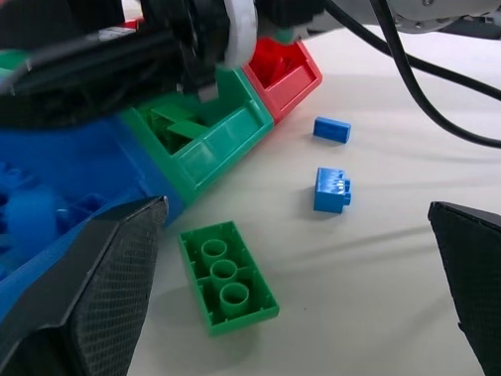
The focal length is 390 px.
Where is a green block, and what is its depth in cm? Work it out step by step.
Pixel: (235, 298)
Opposite edges: (193, 287), (256, 265)
Span in pixels = √((256 - 193)² + (287 - 265)²) = 67 px
Actual span ≈ 3.0 cm
Distance = focal length × actual span / span in pixels = 390 × 3.0 / 67 = 17.5 cm
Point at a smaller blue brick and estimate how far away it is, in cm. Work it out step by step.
Pixel: (336, 131)
Opposite edges: (314, 125), (349, 134)
Span in pixels = √((349 - 314)² + (134 - 125)²) = 36 px
Actual span ≈ 3.0 cm
Distance = focal length × actual span / span in pixels = 390 × 3.0 / 36 = 32.5 cm
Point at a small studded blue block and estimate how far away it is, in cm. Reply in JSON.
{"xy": [332, 193], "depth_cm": 24.7}
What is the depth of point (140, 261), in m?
0.082
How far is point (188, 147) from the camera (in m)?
0.228
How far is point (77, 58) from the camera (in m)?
0.130
